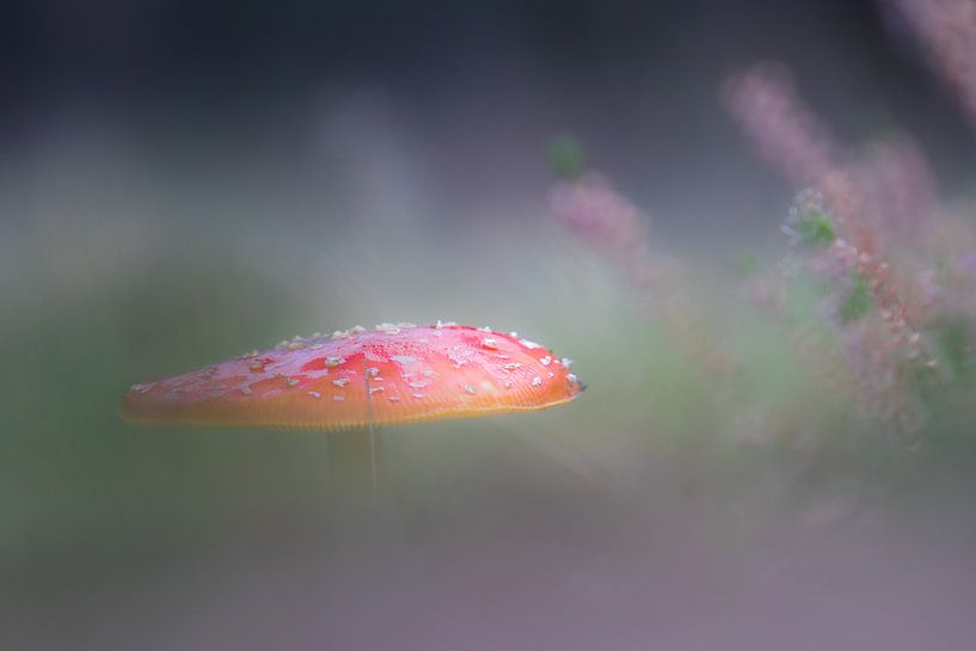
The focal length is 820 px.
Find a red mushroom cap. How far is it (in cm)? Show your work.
Position in the image: (362, 382)
Opposite edges: (126, 397), (566, 364)
Size in pixels = √((566 − 126)² + (397 − 364)²) = 441 px
Actual size ≈ 11.3 cm
Distance from the camera = focal length × actual size / size in pixels = 820 × 11.3 / 441 = 21.0 cm
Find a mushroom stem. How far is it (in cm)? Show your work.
Position in the image: (357, 467)
Opposite edges: (355, 509), (358, 429)
Size in pixels = √((358 − 355)² + (509 − 429)²) = 80 px
Actual size ≈ 2.2 cm
Distance from the camera = focal length × actual size / size in pixels = 820 × 2.2 / 80 = 22.6 cm
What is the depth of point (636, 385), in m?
0.227
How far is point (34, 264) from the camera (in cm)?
20.0
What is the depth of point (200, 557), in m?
0.194
